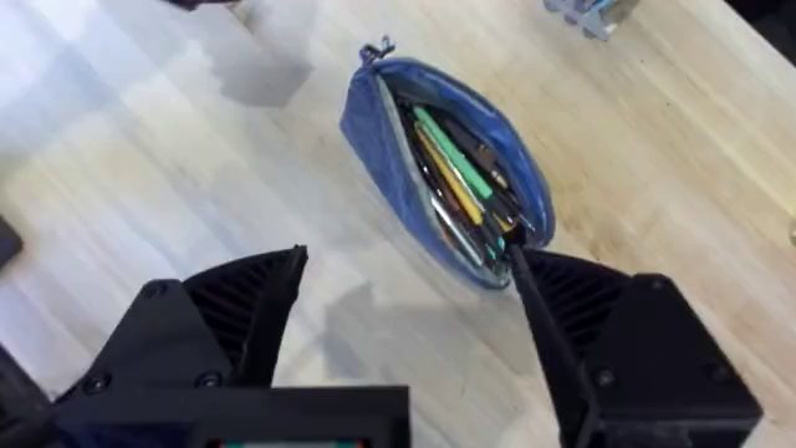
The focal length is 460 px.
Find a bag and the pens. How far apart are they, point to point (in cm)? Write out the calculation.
Bag: at (372, 137), depth ≈ 41.3 cm
Pens: at (454, 168), depth ≈ 41.9 cm
Offset in the image plane ≈ 8.0 cm
Depth offset = 41.9 - 41.3 = 0.6 cm
Total distance = √(offset in the image plane² + depth offset²) = √(8.0² + 0.6²) = 8.0 cm
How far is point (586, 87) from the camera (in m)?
0.479
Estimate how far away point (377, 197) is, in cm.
45.0
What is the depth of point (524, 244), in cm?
42.8
